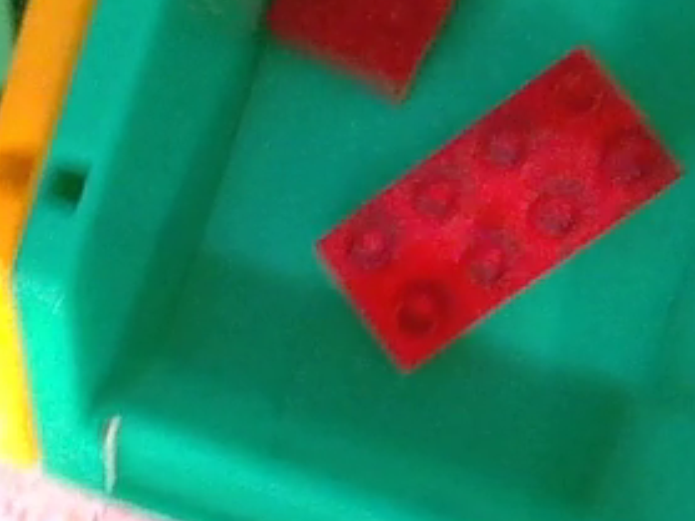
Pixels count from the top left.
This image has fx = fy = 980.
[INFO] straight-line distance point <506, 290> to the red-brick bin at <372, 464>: 0.04 metres
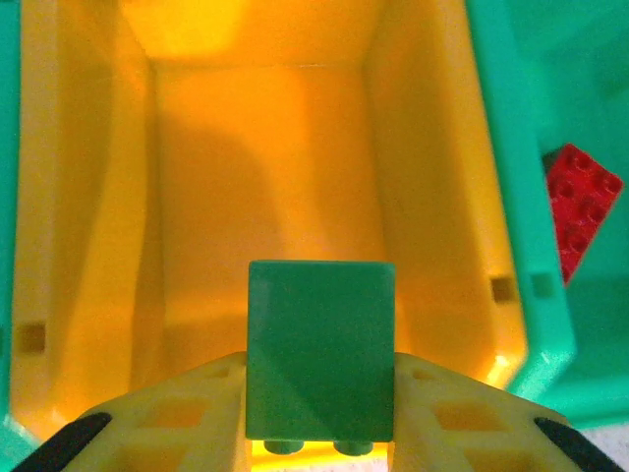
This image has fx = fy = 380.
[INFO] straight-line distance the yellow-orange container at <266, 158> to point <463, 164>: 0.10 metres
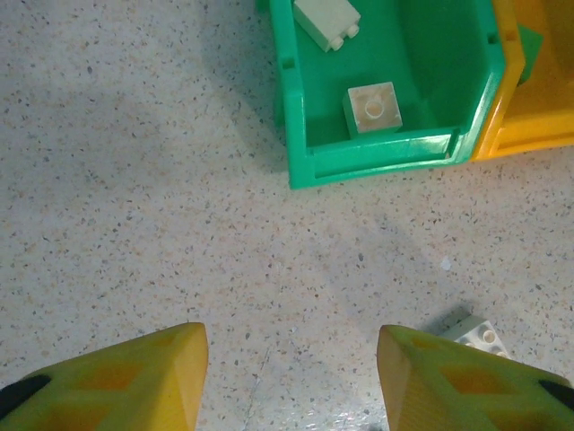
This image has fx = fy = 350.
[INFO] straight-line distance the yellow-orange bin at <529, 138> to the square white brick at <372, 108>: 0.11 metres
